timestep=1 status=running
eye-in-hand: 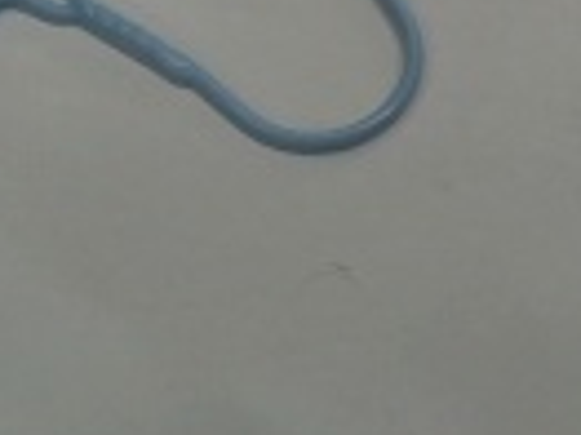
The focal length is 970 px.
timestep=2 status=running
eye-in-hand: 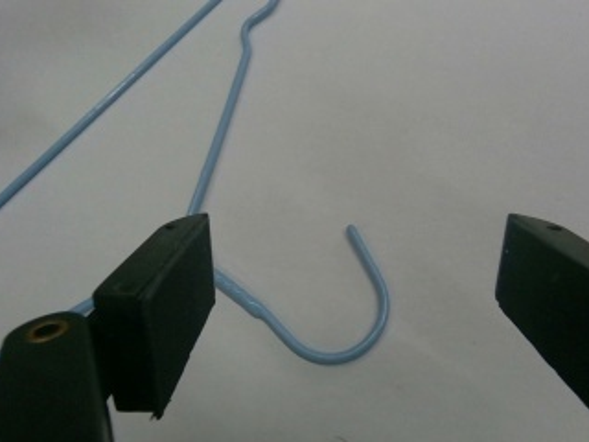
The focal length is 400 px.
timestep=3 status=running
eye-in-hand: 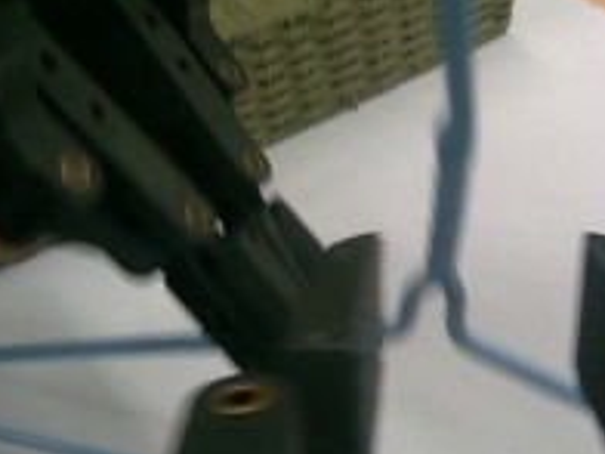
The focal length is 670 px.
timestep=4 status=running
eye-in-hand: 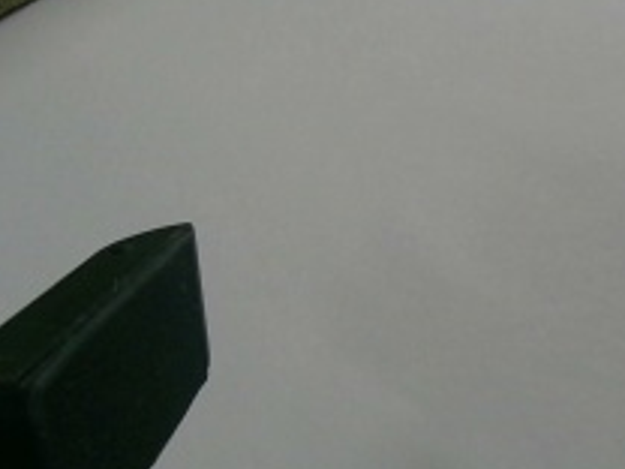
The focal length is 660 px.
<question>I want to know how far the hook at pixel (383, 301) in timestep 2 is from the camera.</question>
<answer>17.0cm</answer>
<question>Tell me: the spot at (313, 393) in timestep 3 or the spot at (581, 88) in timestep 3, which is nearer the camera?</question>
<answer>The spot at (313, 393) in timestep 3</answer>
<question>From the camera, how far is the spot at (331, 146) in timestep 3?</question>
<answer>39.0cm</answer>
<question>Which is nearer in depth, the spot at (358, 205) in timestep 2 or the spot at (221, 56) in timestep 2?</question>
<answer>The spot at (358, 205) in timestep 2</answer>
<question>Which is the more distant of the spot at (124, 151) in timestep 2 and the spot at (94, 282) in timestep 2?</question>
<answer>The spot at (124, 151) in timestep 2</answer>
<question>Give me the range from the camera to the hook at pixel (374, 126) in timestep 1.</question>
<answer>21.7cm</answer>
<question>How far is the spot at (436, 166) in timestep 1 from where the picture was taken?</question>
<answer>21.3cm</answer>
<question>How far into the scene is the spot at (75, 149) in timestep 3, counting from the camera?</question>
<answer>12.0cm</answer>
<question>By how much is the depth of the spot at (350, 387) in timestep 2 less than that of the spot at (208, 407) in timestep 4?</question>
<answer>7.3cm</answer>
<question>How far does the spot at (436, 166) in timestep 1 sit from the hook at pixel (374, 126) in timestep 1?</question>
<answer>1.6cm</answer>
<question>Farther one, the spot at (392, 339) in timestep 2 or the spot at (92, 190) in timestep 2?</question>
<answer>The spot at (92, 190) in timestep 2</answer>
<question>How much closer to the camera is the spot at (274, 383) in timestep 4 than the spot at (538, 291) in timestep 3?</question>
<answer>7.3cm</answer>
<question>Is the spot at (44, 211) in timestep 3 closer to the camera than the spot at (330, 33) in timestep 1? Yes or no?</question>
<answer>Yes</answer>
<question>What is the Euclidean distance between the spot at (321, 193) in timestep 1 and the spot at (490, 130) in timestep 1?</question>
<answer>4.1cm</answer>
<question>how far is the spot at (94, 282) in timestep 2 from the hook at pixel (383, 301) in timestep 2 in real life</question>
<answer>13.4cm</answer>
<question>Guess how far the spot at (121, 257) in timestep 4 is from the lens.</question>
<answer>8.8cm</answer>
